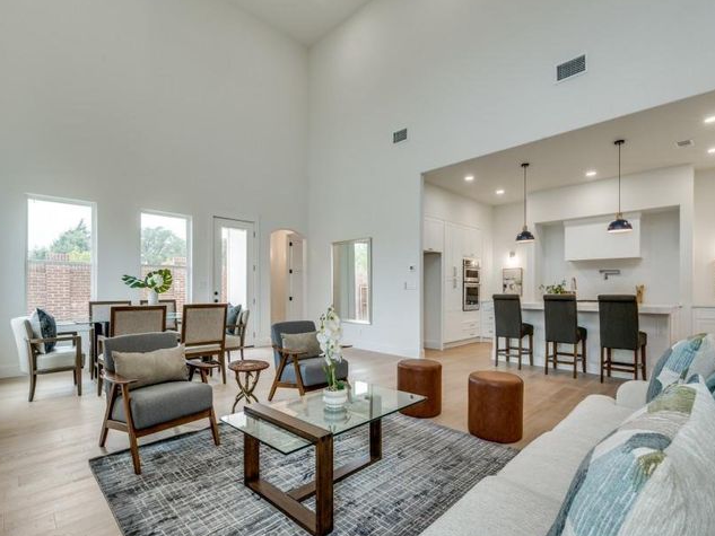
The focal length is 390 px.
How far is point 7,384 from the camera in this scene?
4631 mm

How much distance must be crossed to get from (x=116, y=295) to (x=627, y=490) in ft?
21.9

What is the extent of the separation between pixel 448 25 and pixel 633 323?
5043 mm

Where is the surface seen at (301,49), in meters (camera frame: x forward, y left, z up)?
(8.70, 1.22, 4.72)

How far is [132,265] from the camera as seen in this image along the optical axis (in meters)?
6.05

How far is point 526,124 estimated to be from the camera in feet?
16.9

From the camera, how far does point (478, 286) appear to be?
27.9 ft

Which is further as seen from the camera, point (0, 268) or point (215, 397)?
point (0, 268)

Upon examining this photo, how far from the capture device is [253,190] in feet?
25.1

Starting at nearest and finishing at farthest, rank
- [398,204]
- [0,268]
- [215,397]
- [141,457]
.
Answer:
1. [141,457]
2. [215,397]
3. [0,268]
4. [398,204]

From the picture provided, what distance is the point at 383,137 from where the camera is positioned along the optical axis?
705 cm

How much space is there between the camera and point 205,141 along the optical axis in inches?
277

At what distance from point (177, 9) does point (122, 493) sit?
24.6 ft

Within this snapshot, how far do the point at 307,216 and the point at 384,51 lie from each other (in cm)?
344

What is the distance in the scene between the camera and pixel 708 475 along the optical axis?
22.9 inches

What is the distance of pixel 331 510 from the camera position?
6.09 ft

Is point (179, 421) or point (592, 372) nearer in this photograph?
point (179, 421)

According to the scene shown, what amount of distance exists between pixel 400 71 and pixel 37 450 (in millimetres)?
6920

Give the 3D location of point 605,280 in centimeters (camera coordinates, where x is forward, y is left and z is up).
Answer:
(714, -461, -25)

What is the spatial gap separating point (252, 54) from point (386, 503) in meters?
8.19

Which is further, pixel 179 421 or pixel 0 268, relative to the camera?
pixel 0 268

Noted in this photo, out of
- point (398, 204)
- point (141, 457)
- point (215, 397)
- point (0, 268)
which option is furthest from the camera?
point (398, 204)

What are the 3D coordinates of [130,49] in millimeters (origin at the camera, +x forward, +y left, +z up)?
(6312, 3547, 3408)
